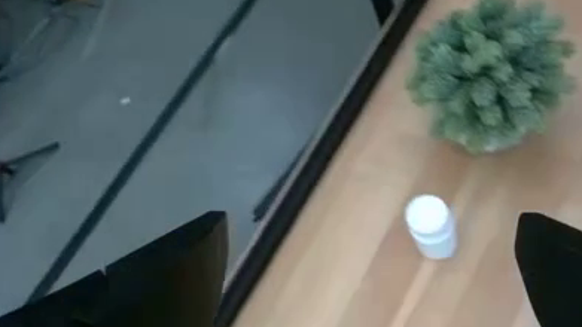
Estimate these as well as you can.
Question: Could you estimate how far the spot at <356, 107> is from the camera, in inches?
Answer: About 23 inches.

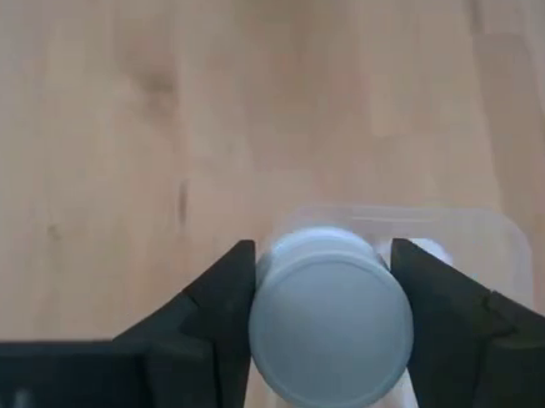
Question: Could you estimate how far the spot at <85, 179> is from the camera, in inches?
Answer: About 11 inches.

